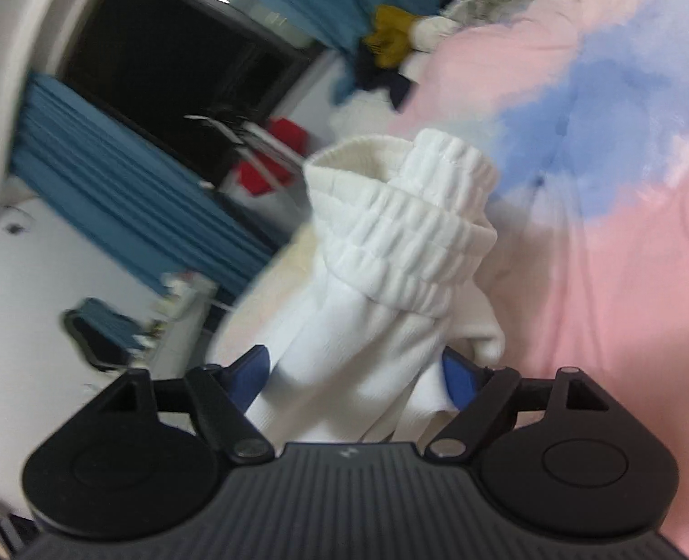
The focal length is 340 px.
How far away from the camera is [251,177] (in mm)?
1516

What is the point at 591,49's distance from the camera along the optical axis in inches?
9.22

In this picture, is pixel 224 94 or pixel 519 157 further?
pixel 224 94

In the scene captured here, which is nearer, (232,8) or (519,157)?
(519,157)

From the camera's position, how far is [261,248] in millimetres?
1910

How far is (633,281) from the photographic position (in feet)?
0.446

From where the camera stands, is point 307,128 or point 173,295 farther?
point 173,295

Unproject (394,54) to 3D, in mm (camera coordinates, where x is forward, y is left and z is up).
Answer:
(975, -169, 779)

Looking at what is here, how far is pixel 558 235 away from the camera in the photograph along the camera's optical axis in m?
0.197

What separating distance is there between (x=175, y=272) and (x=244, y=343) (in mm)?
1680

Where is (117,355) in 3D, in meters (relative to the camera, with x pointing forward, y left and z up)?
(1.644, 1.347, -0.452)

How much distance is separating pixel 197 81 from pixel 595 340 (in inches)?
80.92

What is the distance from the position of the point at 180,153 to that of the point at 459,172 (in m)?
2.077

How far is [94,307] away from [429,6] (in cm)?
246.1

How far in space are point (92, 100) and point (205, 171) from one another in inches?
38.10

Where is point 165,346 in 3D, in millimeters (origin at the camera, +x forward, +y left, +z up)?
(1495, 891, -333)

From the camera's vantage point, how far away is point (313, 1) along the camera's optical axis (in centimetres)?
111.3

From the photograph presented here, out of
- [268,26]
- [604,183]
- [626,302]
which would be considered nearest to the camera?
[626,302]

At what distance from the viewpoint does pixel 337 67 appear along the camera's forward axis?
4.445 feet

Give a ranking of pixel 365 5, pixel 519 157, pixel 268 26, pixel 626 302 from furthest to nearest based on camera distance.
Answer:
pixel 268 26
pixel 365 5
pixel 519 157
pixel 626 302

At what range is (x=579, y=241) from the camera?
0.592 ft

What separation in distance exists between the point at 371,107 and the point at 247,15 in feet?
3.345

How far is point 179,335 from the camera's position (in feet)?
5.236
